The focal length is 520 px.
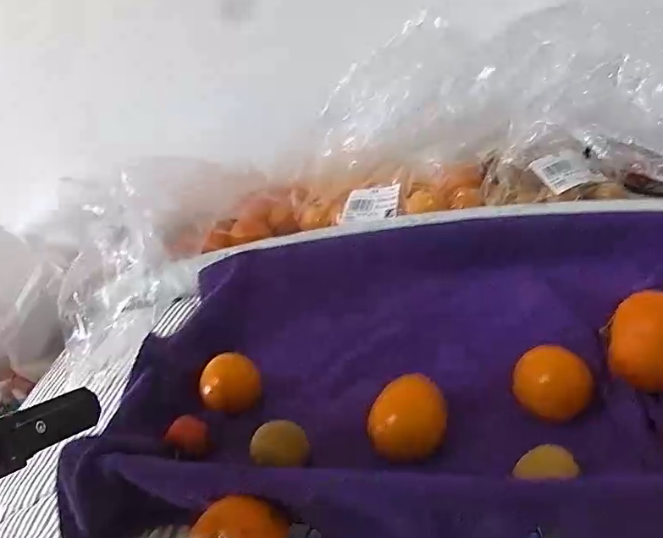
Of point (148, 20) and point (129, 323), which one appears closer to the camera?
point (129, 323)

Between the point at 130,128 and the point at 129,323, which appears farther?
the point at 130,128

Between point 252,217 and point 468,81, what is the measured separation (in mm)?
230

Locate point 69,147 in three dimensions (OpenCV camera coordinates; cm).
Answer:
(-34.5, -17.8, 62.0)

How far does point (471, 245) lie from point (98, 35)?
50.7cm

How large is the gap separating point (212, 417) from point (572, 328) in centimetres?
19.8

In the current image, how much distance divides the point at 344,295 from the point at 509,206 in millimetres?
127

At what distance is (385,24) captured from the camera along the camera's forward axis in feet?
1.489

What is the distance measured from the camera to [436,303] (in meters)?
0.306

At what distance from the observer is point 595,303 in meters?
0.251

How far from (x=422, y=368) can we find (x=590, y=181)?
0.683 feet

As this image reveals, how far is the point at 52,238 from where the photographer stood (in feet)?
2.297

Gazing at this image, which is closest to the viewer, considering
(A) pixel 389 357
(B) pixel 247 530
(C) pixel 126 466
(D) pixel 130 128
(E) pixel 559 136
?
(B) pixel 247 530

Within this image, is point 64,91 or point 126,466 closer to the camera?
point 126,466

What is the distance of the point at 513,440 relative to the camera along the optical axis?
196 mm

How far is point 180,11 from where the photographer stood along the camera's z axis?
19.75 inches

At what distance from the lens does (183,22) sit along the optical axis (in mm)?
507

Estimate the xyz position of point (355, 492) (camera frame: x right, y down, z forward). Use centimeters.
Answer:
(0.7, 7.5, 16.5)

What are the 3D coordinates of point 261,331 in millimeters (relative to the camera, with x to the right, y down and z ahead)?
(-46, 40, 342)

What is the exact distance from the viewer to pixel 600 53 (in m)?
0.358

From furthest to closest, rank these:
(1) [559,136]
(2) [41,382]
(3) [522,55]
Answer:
(2) [41,382]
(3) [522,55]
(1) [559,136]

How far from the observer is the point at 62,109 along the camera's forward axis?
23.52 inches

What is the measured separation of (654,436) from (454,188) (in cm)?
26.9
